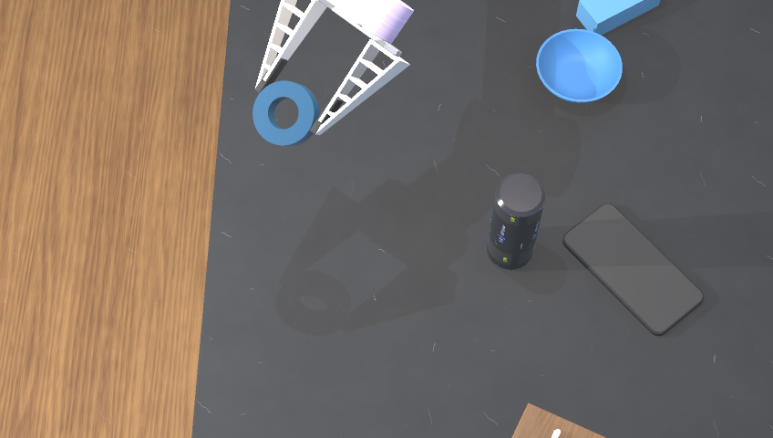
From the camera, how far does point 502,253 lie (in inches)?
80.37

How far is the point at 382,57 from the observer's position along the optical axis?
7.235 ft

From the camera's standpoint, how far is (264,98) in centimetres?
181.9

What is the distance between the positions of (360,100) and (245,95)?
1.294ft

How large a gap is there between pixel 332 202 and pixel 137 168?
77.5cm

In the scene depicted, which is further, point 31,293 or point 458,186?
point 31,293

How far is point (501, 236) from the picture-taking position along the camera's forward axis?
6.601 feet

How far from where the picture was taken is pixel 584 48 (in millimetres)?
2206

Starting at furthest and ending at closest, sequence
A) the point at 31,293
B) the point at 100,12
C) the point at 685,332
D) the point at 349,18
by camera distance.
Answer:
the point at 100,12
the point at 31,293
the point at 685,332
the point at 349,18

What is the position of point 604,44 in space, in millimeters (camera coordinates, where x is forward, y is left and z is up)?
(2192, -259, 207)

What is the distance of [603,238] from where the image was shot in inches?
82.25

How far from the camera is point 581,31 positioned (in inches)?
86.42

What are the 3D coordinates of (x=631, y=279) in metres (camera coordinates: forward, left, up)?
(2.066, -0.274, -0.068)

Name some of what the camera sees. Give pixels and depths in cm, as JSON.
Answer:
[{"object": "bowl", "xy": [579, 66], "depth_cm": 220.2}, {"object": "can", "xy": [515, 221], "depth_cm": 197.0}]

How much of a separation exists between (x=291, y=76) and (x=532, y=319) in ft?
1.369

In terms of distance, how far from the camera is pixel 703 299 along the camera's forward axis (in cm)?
205.8

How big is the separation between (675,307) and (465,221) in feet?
0.839

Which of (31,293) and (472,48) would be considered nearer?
(472,48)
